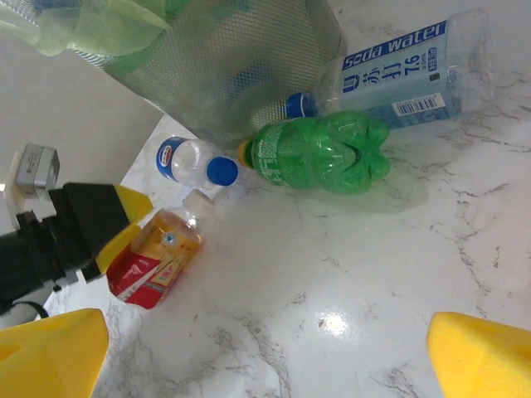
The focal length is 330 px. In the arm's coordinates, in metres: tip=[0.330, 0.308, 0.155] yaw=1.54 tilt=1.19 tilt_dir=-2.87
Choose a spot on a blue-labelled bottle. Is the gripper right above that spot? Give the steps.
Blue-labelled bottle: pixel (428, 75)
Spot straight below the gripper: (416, 389)
Offset right in the image ~ 0.071 m
Offset up in the image ~ 0.166 m
Image right, in the arm's axes = (cos(yaw), sin(yaw)) = (cos(1.54), sin(1.54)) = (0.031, 1.000)
Image up, in the arm's axes = (-sin(yaw), cos(yaw)) = (-1.000, 0.031)
Move = offset right * image right + offset up * image up = 0.071 * (0.031, 1.000) + 0.166 * (-1.000, 0.031) = (-0.164, 0.076) m
Goal = tip + move = (0.330, 0.308) + (-0.164, 0.076) = (0.166, 0.384) m
Distance to move = sqrt((-0.164)**2 + 0.076**2) = 0.181 m
Lined up (within 0.02 m)? 0.181 >= 0.02, so no
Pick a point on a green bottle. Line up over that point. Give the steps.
Green bottle: pixel (330, 152)
Spot straight below the gripper: (416, 389)
Offset right in the image ~ -0.002 m
Offset up in the image ~ 0.137 m
Image right, in the arm's axes = (cos(yaw), sin(yaw)) = (cos(1.54), sin(1.54)) = (0.031, 1.000)
Image up, in the arm's axes = (-sin(yaw), cos(yaw)) = (-1.000, 0.031)
Move = offset right * image right + offset up * image up = -0.002 * (0.031, 1.000) + 0.137 * (-1.000, 0.031) = (-0.137, 0.002) m
Goal = tip + move = (0.330, 0.308) + (-0.137, 0.002) = (0.193, 0.310) m
Distance to move = sqrt((-0.137)**2 + 0.002**2) = 0.137 m
Lined up before the move (within 0.02 m)? 0.137 >= 0.02, so no
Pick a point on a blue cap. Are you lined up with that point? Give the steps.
Blue cap: pixel (221, 170)
Spot straight below the gripper: (416, 389)
Offset right in the image ~ -0.131 m
Offset up in the image ~ 0.208 m
Image right, in the arm's axes = (cos(yaw), sin(yaw)) = (cos(1.54), sin(1.54)) = (0.031, 1.000)
Image up, in the arm's axes = (-sin(yaw), cos(yaw)) = (-1.000, 0.031)
Move = offset right * image right + offset up * image up = -0.131 * (0.031, 1.000) + 0.208 * (-1.000, 0.031) = (-0.212, -0.125) m
Goal = tip + move = (0.330, 0.308) + (-0.212, -0.125) = (0.118, 0.183) m
Distance to move = sqrt((-0.212)**2 + (-0.125)**2) = 0.246 m
Lined up (within 0.02 m)? 0.246 >= 0.02, so no
